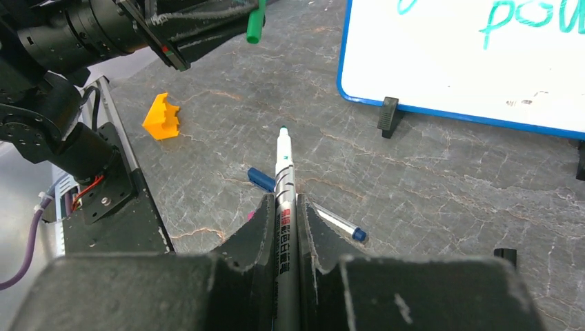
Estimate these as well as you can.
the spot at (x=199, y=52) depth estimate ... 26.5 cm
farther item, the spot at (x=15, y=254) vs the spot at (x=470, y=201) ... the spot at (x=15, y=254)
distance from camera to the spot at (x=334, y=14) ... 46.8 cm
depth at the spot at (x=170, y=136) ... 42.2 cm
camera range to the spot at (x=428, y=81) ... 26.8 cm
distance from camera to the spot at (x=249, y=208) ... 30.4 cm
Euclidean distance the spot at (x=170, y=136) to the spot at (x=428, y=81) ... 33.6 cm
